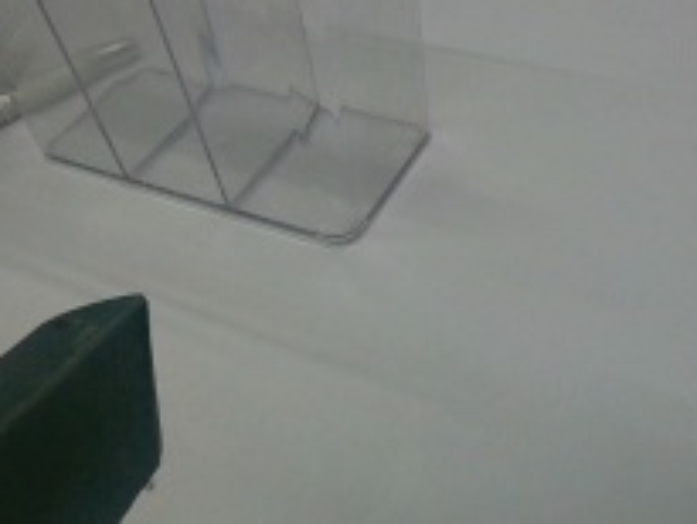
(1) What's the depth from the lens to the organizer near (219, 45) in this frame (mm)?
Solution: 180
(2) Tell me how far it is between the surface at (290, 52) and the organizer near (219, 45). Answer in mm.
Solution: 20
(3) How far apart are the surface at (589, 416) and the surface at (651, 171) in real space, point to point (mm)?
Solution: 89
